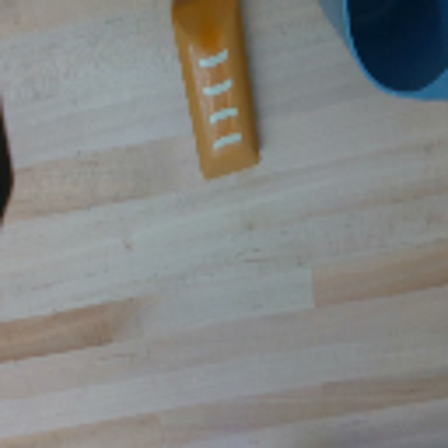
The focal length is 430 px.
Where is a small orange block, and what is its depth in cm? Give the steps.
Position in the image: (208, 33)
Edge pixels: (185, 90), (251, 82)
Apparent size = √((251 - 185)² + (90 - 82)²) = 66 px
Real size ≈ 4.8 cm
Distance from the camera = focal length · real size / apparent size = 430 · 4.8 / 66 = 31.3 cm
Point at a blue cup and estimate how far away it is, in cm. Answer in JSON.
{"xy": [400, 47], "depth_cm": 26.9}
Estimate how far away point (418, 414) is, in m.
0.461
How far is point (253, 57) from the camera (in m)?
0.328
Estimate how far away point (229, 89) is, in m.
0.311
